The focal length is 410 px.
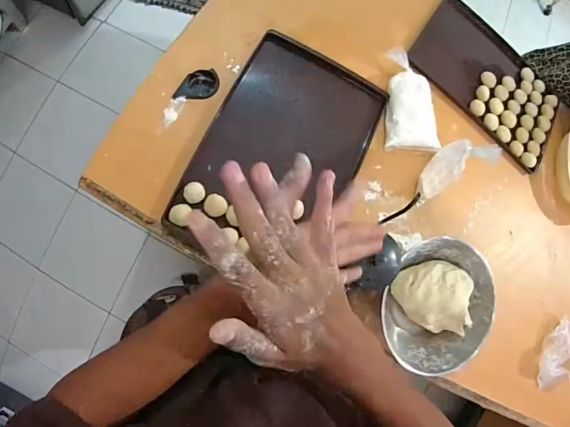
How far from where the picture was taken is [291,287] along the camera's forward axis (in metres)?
0.28

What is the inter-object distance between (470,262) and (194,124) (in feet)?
1.66

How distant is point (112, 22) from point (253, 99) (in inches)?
40.45

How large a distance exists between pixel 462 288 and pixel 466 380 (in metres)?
0.25

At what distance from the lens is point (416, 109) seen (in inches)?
25.86

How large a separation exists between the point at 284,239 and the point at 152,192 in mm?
361

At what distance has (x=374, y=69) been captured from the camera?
26.92 inches

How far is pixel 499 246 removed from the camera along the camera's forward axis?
0.71m

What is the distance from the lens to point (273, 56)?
2.102ft

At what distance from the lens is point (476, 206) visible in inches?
27.91

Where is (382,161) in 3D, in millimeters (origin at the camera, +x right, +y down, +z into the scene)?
(167, -90, 679)

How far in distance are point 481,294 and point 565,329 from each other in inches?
11.94

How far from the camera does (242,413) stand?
30.7 centimetres

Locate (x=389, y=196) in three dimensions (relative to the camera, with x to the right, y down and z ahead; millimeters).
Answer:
(178, -30, 675)

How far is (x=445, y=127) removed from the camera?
0.72 metres

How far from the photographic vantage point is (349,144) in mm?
674

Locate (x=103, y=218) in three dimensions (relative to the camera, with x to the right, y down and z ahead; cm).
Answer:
(-58.2, 1.0, 120.6)
